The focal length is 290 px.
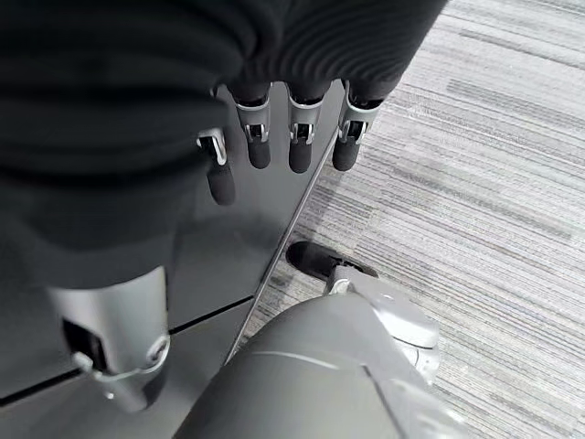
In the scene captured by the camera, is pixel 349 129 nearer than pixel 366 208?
Yes

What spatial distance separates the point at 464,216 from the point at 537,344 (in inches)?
9.91

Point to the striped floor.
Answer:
(494, 183)

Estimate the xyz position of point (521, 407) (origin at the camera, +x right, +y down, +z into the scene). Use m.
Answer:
(0.418, 0.303, 0.492)

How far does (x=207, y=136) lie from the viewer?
12.3 cm

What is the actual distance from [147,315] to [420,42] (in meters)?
0.098

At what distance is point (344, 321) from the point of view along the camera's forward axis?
15.3 cm

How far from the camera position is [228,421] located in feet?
0.305

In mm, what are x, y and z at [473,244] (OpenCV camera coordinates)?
(365, 24, 545)

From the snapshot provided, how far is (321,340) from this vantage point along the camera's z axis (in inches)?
5.12

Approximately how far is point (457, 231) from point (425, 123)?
229 mm

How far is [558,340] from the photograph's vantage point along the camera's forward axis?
1.626 ft

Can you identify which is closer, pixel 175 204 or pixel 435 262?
pixel 175 204

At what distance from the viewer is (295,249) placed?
0.611 meters

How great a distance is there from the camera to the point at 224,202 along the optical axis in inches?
7.12

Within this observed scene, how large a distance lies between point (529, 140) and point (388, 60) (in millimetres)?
670

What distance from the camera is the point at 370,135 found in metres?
0.616

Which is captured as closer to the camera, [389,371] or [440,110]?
[389,371]
